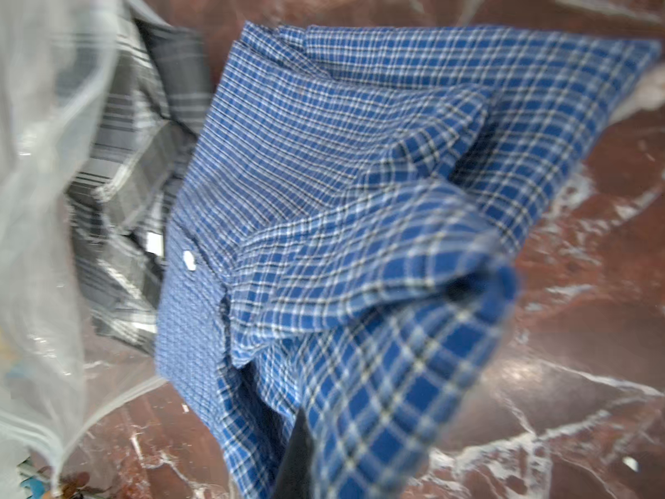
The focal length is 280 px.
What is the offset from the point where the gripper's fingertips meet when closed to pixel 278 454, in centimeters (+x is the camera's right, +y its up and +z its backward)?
(-2.2, -3.6, -3.1)

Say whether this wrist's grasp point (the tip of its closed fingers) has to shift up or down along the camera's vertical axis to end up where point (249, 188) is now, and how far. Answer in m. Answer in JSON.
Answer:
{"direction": "up", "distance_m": 0.083}

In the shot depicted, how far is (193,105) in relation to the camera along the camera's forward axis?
0.742 feet

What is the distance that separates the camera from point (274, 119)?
0.159m

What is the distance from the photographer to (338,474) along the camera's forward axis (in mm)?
61

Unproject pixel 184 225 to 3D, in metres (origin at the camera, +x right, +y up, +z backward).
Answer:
(-0.098, 0.015, -0.182)

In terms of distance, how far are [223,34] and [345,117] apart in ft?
0.533

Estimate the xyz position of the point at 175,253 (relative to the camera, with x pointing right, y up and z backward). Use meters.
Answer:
(-0.108, -0.003, -0.188)

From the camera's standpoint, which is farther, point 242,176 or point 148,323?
point 148,323

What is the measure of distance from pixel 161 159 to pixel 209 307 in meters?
0.160

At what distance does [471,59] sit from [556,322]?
153 millimetres

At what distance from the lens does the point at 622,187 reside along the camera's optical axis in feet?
0.511

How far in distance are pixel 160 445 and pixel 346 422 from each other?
0.435 metres

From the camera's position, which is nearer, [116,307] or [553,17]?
[553,17]

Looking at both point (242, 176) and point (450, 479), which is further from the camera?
point (450, 479)

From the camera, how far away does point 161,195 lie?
243 mm

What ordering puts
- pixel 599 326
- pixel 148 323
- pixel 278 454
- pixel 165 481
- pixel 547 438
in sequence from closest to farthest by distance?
1. pixel 278 454
2. pixel 599 326
3. pixel 547 438
4. pixel 148 323
5. pixel 165 481

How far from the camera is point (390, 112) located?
12.0 centimetres

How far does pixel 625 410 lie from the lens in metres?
0.173

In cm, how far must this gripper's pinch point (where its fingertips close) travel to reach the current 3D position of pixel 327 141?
11.1

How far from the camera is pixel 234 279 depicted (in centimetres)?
13.9

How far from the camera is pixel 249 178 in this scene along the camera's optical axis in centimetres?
16.0

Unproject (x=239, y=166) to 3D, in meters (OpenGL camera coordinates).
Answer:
(-0.056, 0.047, -0.167)

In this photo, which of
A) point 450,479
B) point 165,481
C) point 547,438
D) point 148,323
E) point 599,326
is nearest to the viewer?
point 599,326

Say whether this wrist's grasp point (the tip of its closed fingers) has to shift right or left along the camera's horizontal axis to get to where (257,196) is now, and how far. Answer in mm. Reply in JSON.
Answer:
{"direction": "left", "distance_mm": 38}

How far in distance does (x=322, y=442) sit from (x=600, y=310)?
18.9 cm

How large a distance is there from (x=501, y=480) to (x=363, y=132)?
246 millimetres
